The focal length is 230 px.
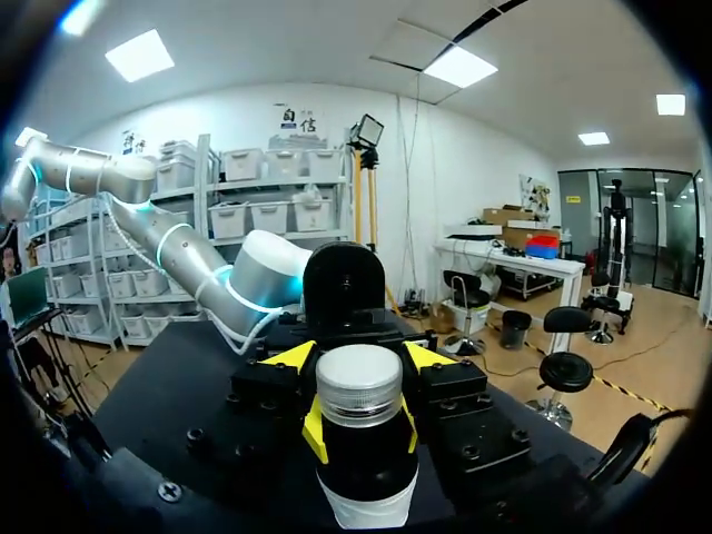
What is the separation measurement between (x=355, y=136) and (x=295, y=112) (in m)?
0.87

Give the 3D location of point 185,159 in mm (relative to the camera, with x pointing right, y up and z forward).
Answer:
(-1341, 803, 1269)

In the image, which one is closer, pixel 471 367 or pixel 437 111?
pixel 471 367

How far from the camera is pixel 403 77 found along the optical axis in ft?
5.80

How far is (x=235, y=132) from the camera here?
1.71 meters

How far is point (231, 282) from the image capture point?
30.7 centimetres

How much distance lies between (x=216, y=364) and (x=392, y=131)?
2.46 meters

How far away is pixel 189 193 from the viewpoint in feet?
4.41

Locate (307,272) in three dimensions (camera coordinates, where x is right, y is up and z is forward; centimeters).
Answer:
(-4.4, -0.5, 18.6)

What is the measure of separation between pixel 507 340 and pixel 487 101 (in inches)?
102.01

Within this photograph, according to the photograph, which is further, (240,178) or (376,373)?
(240,178)

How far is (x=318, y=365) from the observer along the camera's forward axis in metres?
0.10

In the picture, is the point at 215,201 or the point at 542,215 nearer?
the point at 215,201

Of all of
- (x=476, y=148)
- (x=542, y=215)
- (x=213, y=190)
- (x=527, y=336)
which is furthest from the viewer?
(x=542, y=215)

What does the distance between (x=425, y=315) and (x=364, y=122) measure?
1871 mm

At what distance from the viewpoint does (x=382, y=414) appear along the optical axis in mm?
83

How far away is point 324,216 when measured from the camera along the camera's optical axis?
1688 millimetres

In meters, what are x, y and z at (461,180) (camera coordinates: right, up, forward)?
(1.166, 0.992, 2.454)

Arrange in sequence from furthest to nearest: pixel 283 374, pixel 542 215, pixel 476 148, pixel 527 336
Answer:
pixel 542 215, pixel 476 148, pixel 527 336, pixel 283 374

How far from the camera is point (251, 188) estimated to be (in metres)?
1.65

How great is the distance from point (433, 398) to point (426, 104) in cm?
299.7

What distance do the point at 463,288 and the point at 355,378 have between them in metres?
1.50

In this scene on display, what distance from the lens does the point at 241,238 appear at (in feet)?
5.08
